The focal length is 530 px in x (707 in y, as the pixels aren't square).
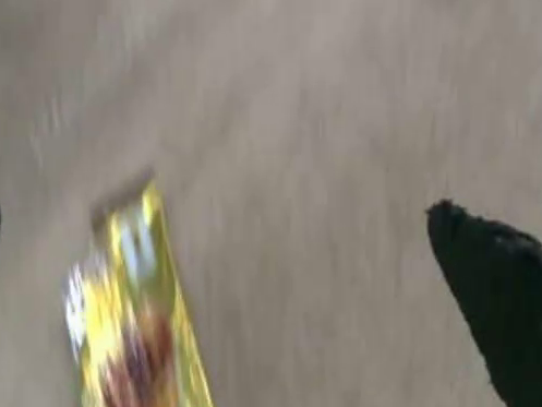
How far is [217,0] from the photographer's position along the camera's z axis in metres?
0.47

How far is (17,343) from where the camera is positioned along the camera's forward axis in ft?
1.04

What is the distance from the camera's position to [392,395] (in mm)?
301

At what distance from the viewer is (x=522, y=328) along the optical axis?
4.12 inches

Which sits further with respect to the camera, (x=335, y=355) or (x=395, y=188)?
(x=395, y=188)

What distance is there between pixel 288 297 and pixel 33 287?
6.68 inches

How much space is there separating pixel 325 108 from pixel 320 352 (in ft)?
0.48

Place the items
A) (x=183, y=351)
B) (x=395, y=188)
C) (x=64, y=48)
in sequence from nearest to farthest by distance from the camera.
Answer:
(x=183, y=351), (x=395, y=188), (x=64, y=48)

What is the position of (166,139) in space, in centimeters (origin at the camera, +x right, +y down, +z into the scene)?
(-7.9, -3.6, 39.4)

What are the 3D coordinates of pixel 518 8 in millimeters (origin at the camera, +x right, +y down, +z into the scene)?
(182, -110, 440)

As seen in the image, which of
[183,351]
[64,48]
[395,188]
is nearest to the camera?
[183,351]

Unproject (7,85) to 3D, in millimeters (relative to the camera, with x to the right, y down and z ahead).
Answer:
(-228, -77, 430)

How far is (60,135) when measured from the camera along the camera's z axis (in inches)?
15.75

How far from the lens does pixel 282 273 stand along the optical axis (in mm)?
338

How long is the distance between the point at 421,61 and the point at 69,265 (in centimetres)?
27.8

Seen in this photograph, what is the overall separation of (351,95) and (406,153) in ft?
0.18

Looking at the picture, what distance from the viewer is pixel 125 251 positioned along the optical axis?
33.6 cm

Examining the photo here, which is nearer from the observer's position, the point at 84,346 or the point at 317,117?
the point at 84,346

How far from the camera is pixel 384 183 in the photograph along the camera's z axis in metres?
0.37

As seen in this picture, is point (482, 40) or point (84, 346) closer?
point (84, 346)

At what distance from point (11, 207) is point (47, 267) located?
57mm

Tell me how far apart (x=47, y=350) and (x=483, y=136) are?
0.998 feet

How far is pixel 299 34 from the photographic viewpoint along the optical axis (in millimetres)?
440
